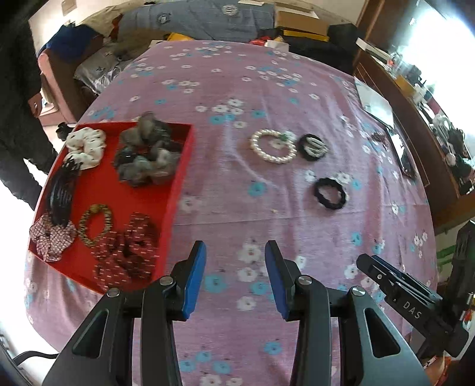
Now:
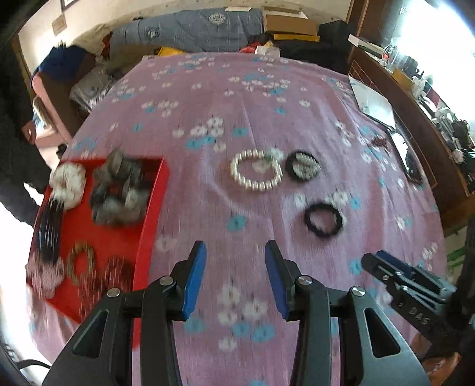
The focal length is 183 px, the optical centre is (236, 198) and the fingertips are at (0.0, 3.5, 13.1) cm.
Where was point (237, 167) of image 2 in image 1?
[256, 142]
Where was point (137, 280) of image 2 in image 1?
[163, 236]
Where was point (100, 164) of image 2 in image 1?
[127, 127]
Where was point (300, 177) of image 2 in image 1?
[311, 155]
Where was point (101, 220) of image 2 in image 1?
[129, 176]
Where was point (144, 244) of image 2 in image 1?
[170, 203]
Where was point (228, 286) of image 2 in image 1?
[248, 244]
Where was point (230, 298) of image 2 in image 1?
[250, 255]
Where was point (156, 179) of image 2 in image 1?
[184, 145]
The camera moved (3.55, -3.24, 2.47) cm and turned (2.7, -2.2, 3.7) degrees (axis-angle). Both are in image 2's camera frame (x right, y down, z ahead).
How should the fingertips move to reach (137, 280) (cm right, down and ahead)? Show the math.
In image 1: (163, 236)
Lens distortion: too large to triangulate
Estimated depth ~ 15.5 cm
Right of the camera ~ -10.2 cm
Down from the camera ~ 8.5 cm
Offset = (right, down, depth) - fingertips = (-10.2, 8.5, 15.5) - (0.0, 3.5, 13.1) = (-10.2, 5.0, 2.4) cm
Between the fingers? no
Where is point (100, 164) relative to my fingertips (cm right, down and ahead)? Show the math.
In image 1: (127, 127)
Lens distortion: too large to triangulate
Estimated depth ~ 22.0 cm
Right of the camera ~ -21.0 cm
Down from the camera ~ -5.2 cm
Offset = (right, down, depth) - fingertips = (-21.0, -5.2, 22.0) - (0.0, 3.5, 13.1) = (-21.0, -8.7, 8.9) cm
Between the fingers? no
